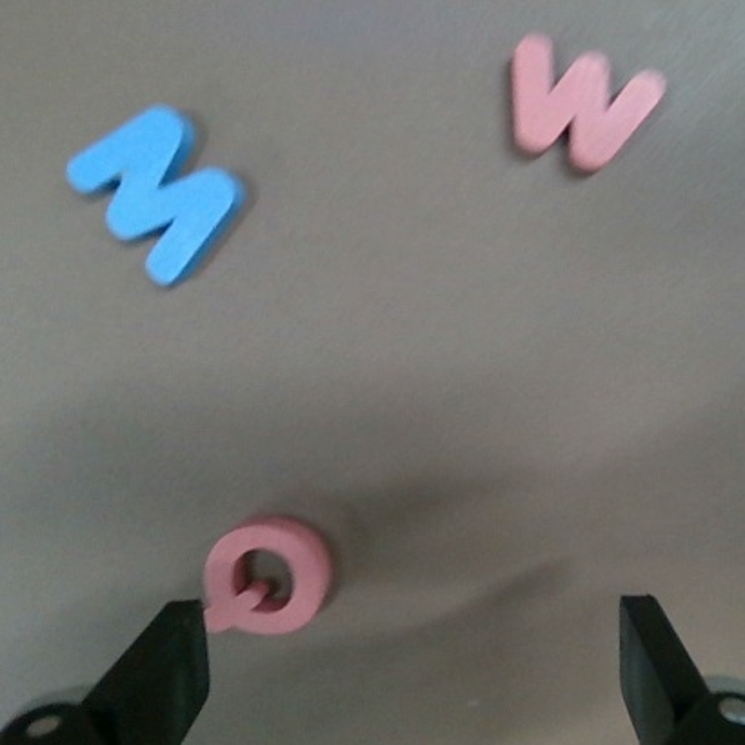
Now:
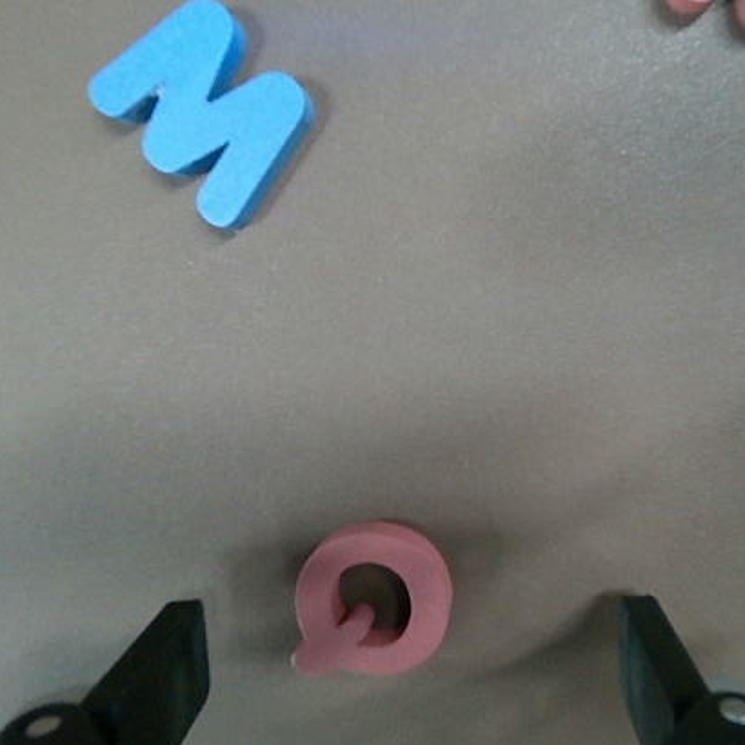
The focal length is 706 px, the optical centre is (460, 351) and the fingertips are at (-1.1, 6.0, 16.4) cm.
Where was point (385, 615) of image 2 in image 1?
[277, 588]
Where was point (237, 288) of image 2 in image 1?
[177, 325]
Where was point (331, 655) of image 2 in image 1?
[231, 617]
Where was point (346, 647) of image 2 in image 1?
[242, 612]
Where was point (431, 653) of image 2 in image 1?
[308, 619]
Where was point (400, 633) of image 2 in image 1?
[287, 602]
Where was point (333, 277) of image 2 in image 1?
[253, 323]
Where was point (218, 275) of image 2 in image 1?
[163, 315]
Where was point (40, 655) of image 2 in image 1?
[36, 620]
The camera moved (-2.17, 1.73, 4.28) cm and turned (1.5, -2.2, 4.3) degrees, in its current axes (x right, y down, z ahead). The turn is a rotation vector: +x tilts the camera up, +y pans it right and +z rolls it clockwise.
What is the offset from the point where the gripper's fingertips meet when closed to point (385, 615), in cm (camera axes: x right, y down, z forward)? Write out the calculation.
Same point in image 1: (277, 588)
Lens distortion: small
With the camera's turn undone = (277, 588) rotated by (-1.5, 2.2, -4.3) degrees = (323, 619)
Parallax in x = 323 - 385 = -62 px
Pixels from centre = 323 - 460 = -137 px
Depth = (focal length * move right - pixels from centre * move ahead) / parallax = (706 * (-2.17) - (-137) * 4.28) / (-62) = (-1532.02 - (-586.36)) / (-62) = -945.66 / (-62) = 15.3 cm
Right of the camera = (x - centre x) * depth / focal length = (385 - 460) * 15.3 / 706 = -1.6 cm
Down from the camera = (y - centre y) * depth / focal length = (615 - 351) * 15.3 / 706 = 5.7 cm
From the fingertips = (right, down, depth) - fingertips = (-1.6, 5.7, 15.3) - (-1.1, 6.0, 16.4) = (-0.5, -0.3, -1.1) cm
Would closing now pinch that exact spot? yes
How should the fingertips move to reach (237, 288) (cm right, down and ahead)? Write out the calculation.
Same point in image 1: (177, 325)
Lens distortion: small
With the camera's turn undone = (177, 325) rotated by (-1.5, 2.2, -4.3) degrees = (208, 364)
Parallax in y = 364 - 288 = 76 px
Pixels from centre = 364 - 351 = 13 px
Depth = (focal length * move down - pixels from centre * move ahead) / parallax = (706 * 1.73 - 13 * 4.28) / 76 = (1221.38 - 55.64) / 76 = 1165.74 / 76 = 15.3 cm
Right of the camera = (x - centre x) * depth / focal length = (237 - 460) * 15.3 / 706 = -4.8 cm
Down from the camera = (y - centre y) * depth / focal length = (288 - 351) * 15.3 / 706 = -1.4 cm
From the fingertips = (right, down, depth) - fingertips = (-4.8, -1.4, 15.3) - (-1.1, 6.0, 16.4) = (-3.7, -7.4, -1.1) cm
Would closing now pinch that exact spot? no
